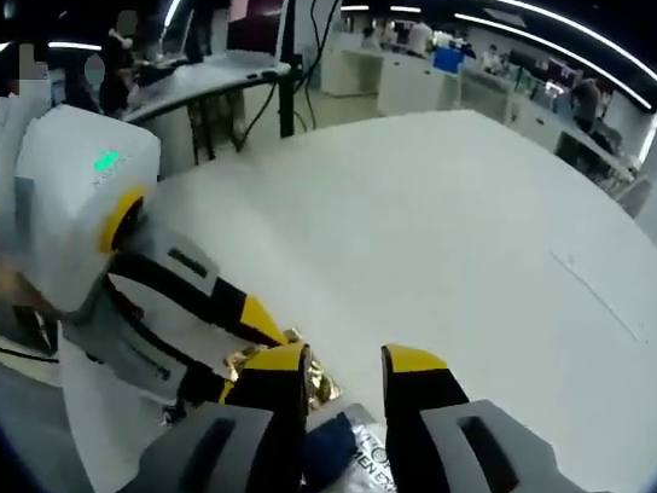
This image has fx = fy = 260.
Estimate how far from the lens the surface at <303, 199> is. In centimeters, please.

30.5 centimeters

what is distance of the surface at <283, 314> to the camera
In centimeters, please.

20.1 centimeters

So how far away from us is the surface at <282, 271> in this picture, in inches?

9.1 inches

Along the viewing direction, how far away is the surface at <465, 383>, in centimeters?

15.7 centimeters

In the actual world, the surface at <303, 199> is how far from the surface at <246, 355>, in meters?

0.193 meters

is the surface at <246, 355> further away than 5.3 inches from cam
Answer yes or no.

Yes

